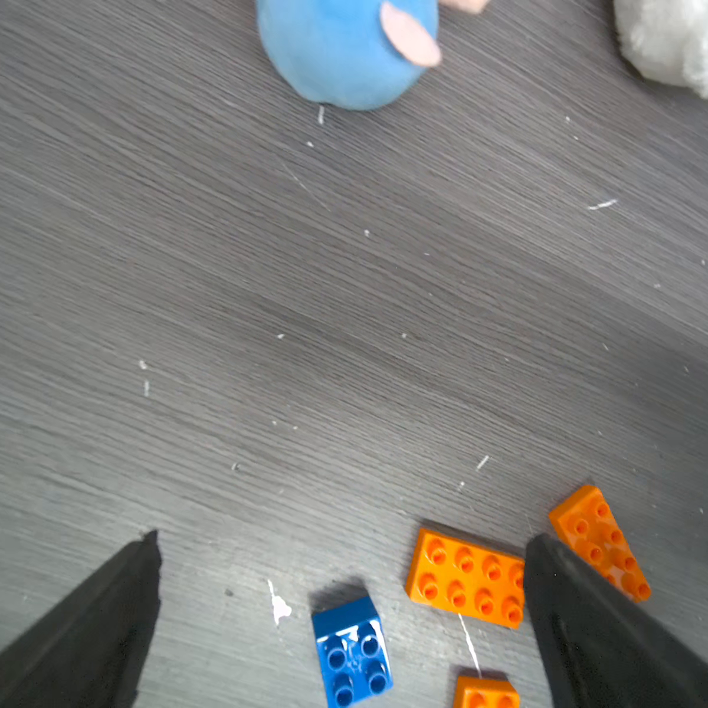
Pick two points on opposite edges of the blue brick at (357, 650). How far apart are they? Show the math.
Real size: about 3.0 cm
Opposite edges: (318, 659), (384, 645)
Apparent size = sqrt((384 - 318)^2 + (659 - 645)^2) = 67 px
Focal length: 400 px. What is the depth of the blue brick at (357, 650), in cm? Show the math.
Depth = focal length * real size / apparent size = 400 * 3.0 / 67 = 17.9 cm
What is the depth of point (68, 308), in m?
0.189
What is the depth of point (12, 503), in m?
0.177
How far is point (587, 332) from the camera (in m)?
0.244
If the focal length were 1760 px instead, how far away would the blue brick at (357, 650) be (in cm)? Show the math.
Depth = focal length * real size / apparent size = 1760 * 3.0 / 67 = 78.8 cm
